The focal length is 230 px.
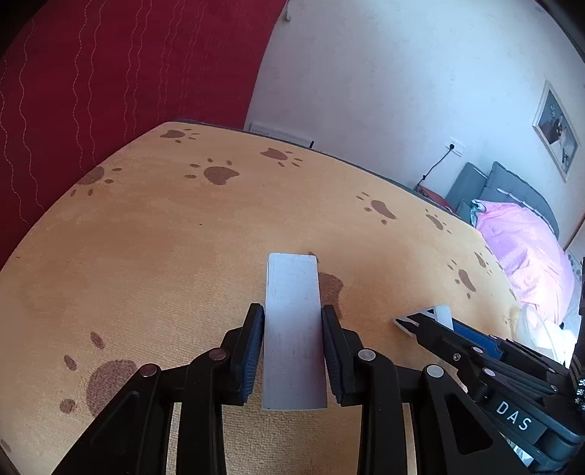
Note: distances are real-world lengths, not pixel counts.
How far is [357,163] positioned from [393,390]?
60.67 inches

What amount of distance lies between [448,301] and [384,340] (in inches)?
4.93

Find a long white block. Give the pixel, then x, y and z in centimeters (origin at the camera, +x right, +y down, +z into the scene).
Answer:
(293, 326), at (0.0, 4.4, 10.9)

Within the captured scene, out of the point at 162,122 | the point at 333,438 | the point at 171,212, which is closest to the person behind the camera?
the point at 333,438

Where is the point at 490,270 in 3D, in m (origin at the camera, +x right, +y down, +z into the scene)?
(0.394, 0.059, 0.334)

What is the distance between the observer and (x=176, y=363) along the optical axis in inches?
3.94

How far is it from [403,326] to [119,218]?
24.4 centimetres

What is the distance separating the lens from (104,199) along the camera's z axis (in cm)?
16.6

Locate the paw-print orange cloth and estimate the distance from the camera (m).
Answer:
(158, 259), 0.144 m

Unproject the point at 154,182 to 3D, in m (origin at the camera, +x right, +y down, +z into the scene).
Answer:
(-0.141, -0.058, 0.205)

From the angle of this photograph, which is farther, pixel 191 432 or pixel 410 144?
pixel 410 144

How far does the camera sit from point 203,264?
0.508 feet

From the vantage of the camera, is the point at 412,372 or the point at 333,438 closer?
the point at 412,372

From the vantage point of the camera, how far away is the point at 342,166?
1.263ft

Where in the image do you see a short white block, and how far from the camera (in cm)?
(437,313), 13.1 cm

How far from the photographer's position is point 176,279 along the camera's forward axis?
13.8 centimetres

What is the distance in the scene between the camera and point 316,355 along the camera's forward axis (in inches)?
3.94

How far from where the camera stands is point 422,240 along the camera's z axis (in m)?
0.292

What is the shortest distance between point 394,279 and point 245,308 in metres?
0.148

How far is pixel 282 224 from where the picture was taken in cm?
21.5
